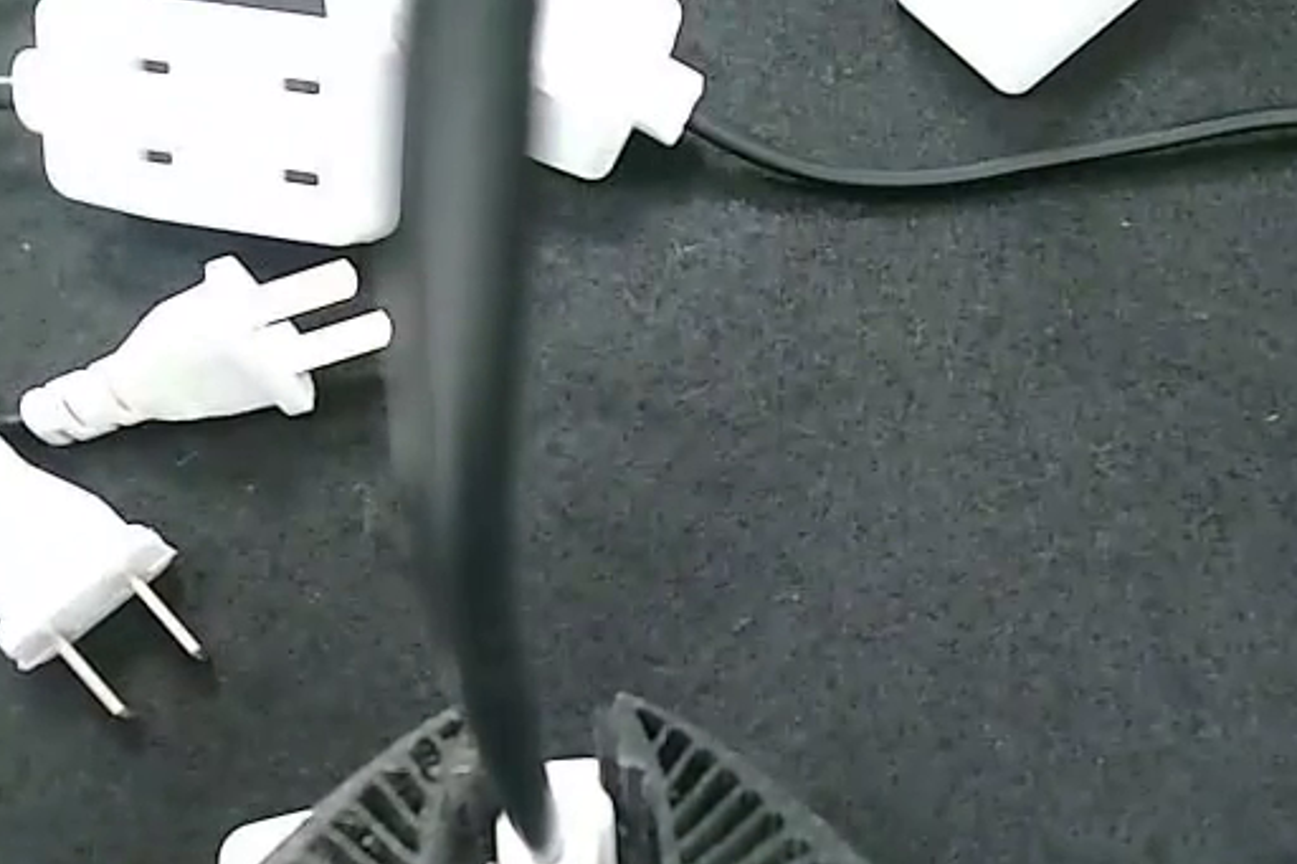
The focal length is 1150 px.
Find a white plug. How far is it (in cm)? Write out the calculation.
Position in the image: (216, 350)
Edges: (195, 286), (212, 417)
Size in pixels = √((212 − 195)² + (417 − 286)²) = 132 px
True size ≈ 1.9 cm
Distance from the camera = focal length × true size / size in pixels = 1150 × 1.9 / 132 = 16.6 cm
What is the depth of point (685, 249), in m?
0.183
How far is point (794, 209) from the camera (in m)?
0.185
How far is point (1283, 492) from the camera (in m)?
0.173
